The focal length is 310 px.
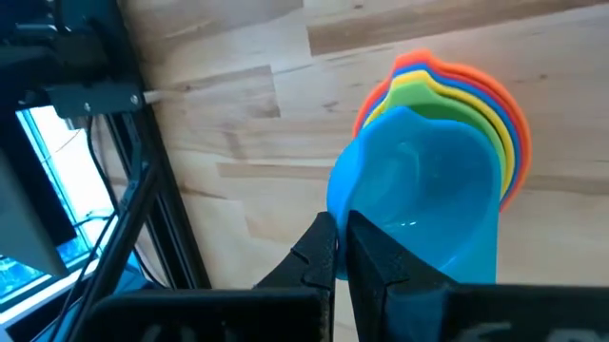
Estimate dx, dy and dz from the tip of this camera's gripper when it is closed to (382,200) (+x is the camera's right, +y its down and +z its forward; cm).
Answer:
(1.9, -0.7, 1.8)

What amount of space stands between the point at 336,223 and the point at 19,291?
3.863 metres

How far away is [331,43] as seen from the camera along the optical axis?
8.60 inches

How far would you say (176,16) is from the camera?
11.18 inches

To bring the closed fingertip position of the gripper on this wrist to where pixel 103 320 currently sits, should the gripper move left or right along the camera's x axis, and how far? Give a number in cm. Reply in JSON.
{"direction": "left", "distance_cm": 3.4}

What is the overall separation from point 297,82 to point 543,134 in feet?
0.550

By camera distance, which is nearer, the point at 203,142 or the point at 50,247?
the point at 203,142

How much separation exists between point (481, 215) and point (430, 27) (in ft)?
0.395

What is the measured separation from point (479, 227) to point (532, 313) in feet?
0.331

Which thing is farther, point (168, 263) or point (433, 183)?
point (168, 263)

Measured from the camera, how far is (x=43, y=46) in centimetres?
27.1

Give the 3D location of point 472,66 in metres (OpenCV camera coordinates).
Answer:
(0.095, -0.062, 0.180)

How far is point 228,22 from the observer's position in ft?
0.841

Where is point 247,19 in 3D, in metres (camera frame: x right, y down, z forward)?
(-0.050, -0.123, 0.246)

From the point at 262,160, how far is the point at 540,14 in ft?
0.744

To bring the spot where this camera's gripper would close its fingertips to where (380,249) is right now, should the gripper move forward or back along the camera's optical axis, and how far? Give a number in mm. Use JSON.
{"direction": "back", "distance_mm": 34}

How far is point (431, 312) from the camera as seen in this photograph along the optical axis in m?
0.043

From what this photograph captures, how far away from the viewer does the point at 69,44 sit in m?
0.286

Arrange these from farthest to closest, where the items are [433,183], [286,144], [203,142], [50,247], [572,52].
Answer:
[50,247], [203,142], [286,144], [572,52], [433,183]

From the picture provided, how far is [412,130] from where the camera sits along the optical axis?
0.114 m

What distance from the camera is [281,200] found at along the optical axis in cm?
30.3

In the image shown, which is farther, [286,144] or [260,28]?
[286,144]

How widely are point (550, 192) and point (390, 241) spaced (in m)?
0.162

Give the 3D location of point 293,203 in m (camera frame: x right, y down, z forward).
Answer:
(-0.016, 0.030, 0.296)

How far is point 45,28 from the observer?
28.3 cm

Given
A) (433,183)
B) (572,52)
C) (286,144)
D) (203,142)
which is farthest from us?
(203,142)

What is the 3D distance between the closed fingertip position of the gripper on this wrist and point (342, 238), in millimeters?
19
